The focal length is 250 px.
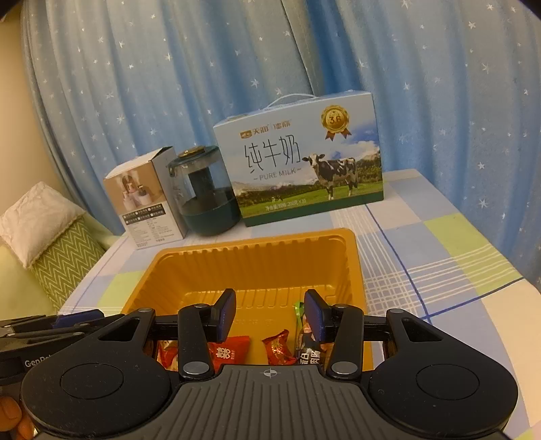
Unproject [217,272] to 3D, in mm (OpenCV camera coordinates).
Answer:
(-69, 52, 333)

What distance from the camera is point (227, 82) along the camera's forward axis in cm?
62.3

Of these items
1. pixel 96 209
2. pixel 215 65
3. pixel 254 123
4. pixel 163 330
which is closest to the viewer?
pixel 163 330

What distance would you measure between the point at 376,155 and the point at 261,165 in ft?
0.67

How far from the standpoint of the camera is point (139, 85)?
68.5 cm

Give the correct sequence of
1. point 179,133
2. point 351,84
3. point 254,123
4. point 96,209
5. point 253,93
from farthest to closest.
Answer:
point 96,209 → point 179,133 → point 253,93 → point 351,84 → point 254,123

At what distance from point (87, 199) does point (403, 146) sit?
1502 mm

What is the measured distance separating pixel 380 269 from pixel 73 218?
127.9cm

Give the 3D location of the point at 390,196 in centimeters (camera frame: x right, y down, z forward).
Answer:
(23.4, -7.2, 44.8)

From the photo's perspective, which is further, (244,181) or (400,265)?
(244,181)

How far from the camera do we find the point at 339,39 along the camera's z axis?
47.5cm

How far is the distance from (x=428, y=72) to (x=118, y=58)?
3.220 feet

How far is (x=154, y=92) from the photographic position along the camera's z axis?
2.252ft

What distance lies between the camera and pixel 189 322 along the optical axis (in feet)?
0.27

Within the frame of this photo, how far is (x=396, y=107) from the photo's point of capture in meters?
0.50

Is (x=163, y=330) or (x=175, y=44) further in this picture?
(x=175, y=44)

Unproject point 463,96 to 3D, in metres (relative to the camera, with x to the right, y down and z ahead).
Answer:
(0.465, -0.328, 0.405)

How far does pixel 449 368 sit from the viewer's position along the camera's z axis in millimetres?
48

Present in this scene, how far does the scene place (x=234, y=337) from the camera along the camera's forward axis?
0.27 m

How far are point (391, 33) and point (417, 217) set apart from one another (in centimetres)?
43.4

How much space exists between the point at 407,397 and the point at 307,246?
25.1 cm

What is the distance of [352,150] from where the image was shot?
0.40 meters
